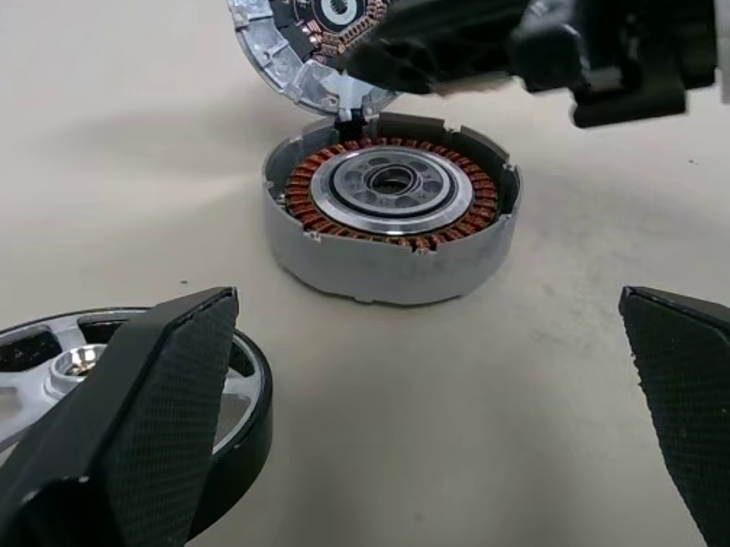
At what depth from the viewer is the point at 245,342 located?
157 mm

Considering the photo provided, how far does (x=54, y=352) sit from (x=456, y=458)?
10.8 centimetres

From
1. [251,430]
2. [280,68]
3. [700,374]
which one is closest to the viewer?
[700,374]

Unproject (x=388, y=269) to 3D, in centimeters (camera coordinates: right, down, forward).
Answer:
(0.8, -0.1, 18.1)

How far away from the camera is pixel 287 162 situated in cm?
21.8

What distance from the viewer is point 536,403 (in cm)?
15.9

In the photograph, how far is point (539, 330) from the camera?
180mm

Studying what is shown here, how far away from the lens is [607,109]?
0.14 m

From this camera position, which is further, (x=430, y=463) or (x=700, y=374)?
(x=430, y=463)

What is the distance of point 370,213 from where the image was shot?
0.19 meters

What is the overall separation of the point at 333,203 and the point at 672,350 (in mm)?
129

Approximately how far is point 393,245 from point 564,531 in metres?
0.09

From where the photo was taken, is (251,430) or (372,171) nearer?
(251,430)

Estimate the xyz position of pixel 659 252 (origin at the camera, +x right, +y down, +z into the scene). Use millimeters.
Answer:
(112, -8, 211)

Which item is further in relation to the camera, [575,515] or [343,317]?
[343,317]

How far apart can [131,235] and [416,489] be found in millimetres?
147

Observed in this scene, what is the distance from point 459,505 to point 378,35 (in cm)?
12.9

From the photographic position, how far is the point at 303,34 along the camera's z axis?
0.23 metres

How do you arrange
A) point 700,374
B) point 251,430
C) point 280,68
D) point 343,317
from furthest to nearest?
point 280,68, point 343,317, point 251,430, point 700,374

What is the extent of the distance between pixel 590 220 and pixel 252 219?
0.447ft

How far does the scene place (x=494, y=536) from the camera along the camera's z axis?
5.12 inches

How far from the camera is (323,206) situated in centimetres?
19.4

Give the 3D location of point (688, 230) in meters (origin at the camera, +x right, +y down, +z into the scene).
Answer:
(0.129, -0.017, 0.221)
